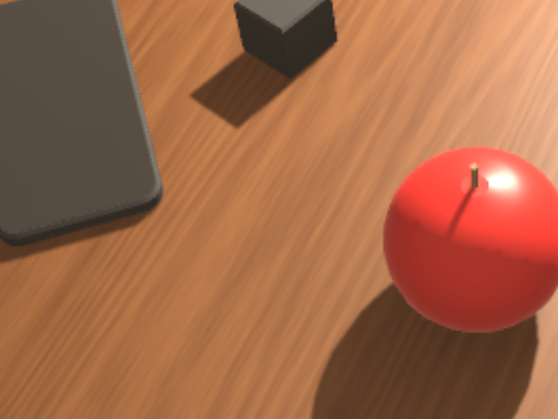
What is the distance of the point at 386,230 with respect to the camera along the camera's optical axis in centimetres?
44.8

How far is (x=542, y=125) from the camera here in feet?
1.71

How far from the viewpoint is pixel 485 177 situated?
16.96 inches

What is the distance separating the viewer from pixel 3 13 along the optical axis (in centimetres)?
59.7

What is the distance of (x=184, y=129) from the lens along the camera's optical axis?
1.795ft

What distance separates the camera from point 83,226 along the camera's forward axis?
0.52 metres

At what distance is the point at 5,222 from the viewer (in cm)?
51.8

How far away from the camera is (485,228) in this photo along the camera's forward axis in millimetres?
422

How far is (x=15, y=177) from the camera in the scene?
0.53 metres

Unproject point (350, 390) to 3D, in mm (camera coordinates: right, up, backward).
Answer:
(26, -65, -458)
